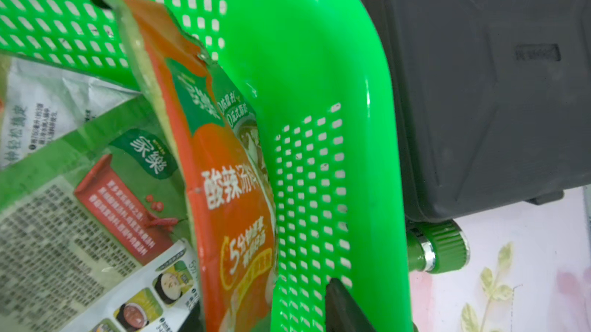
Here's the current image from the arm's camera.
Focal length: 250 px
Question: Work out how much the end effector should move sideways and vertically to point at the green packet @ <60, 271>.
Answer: Left by 8.0 cm, then up by 0.9 cm.

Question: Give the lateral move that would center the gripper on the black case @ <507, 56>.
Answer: Right by 15.9 cm.

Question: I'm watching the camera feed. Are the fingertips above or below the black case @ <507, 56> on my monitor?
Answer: Below.

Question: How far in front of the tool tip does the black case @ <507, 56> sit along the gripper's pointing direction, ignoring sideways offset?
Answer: Approximately 11.6 cm.

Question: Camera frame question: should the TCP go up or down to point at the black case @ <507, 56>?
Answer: Up.

